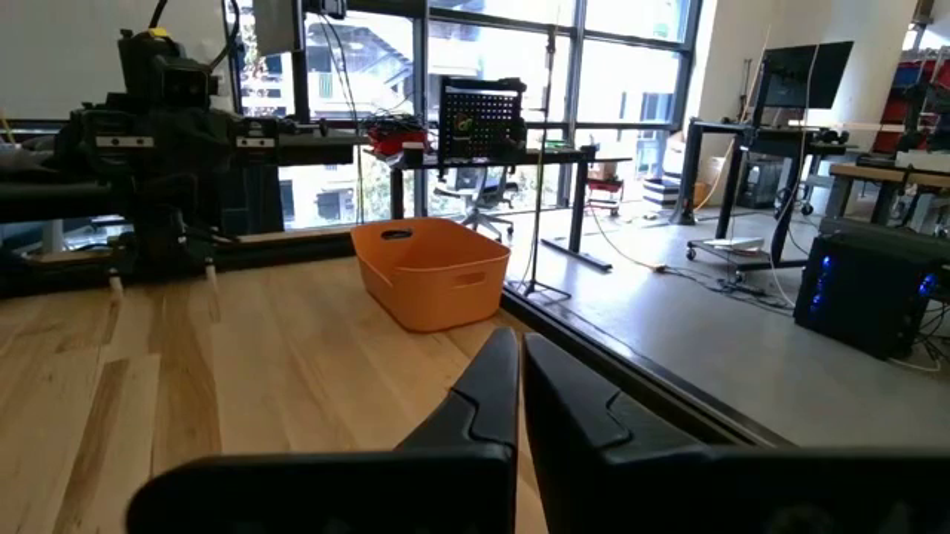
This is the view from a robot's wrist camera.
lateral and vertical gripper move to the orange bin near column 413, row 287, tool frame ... Left 8 centimeters and down 14 centimeters.
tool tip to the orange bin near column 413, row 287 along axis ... 37 centimeters.
